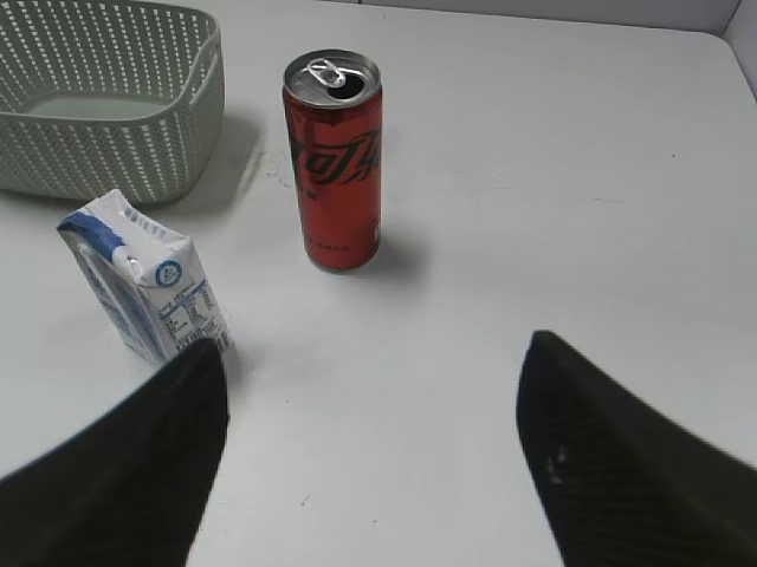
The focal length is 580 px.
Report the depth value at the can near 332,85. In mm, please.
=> 304
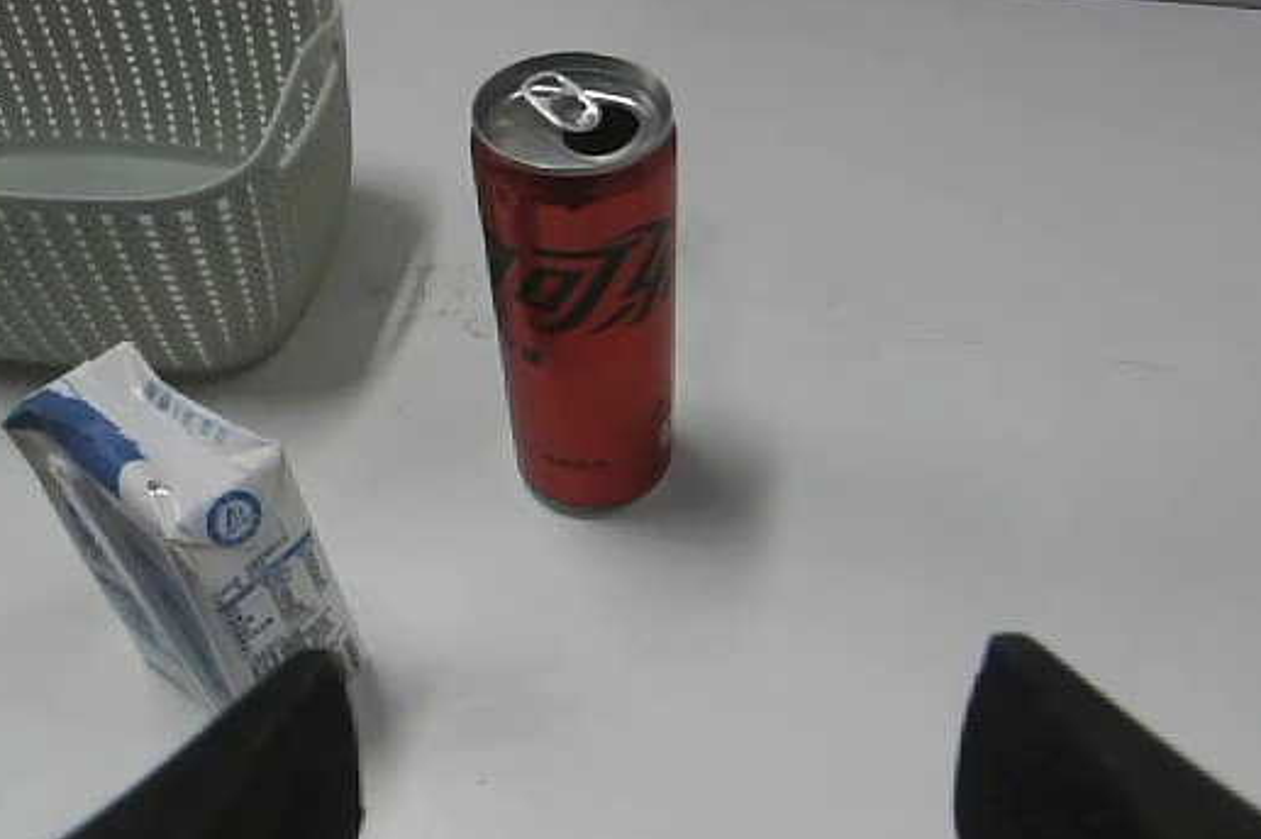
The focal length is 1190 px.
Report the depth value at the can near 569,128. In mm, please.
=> 303
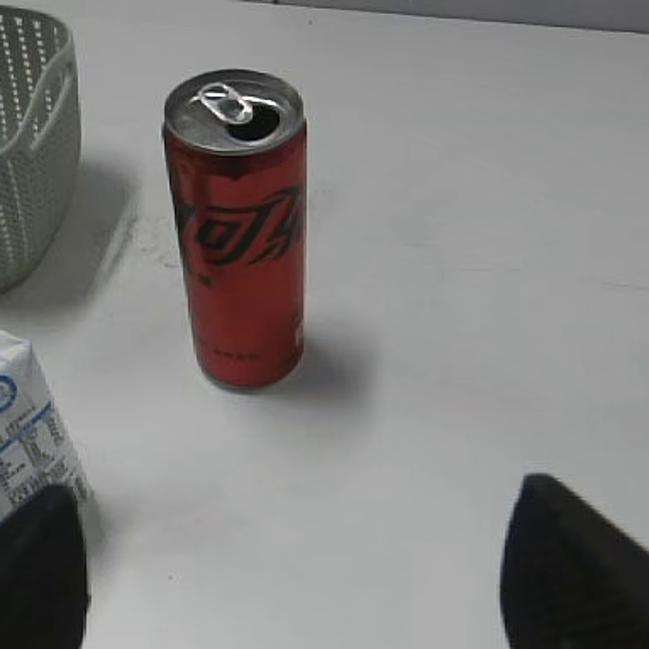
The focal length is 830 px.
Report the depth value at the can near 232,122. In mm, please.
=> 303
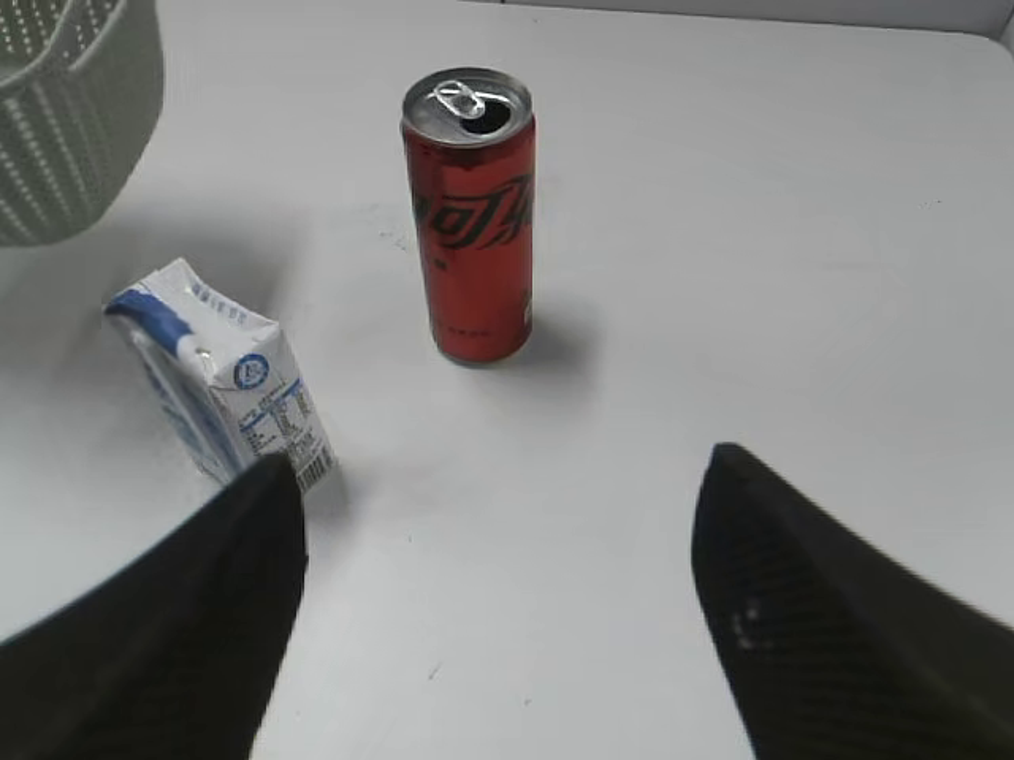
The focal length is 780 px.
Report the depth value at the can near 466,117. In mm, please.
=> 303
